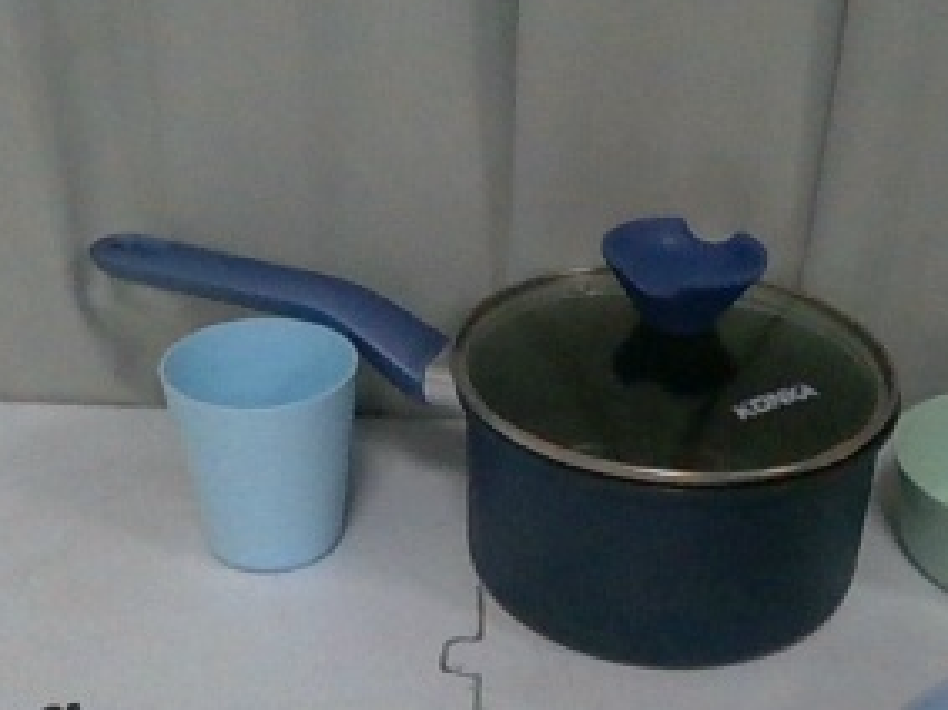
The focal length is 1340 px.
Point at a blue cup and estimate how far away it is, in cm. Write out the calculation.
Position in the image: (299, 366)
Edge pixels: (259, 319), (259, 571)
Apparent size = 571 - 319 = 252 px
Actual size: about 10.3 cm
Depth = focal length * actual size / apparent size = 1340 * 10.3 / 252 = 54.8 cm
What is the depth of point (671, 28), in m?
0.520
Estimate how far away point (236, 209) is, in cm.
57.2
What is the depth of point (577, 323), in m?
0.533
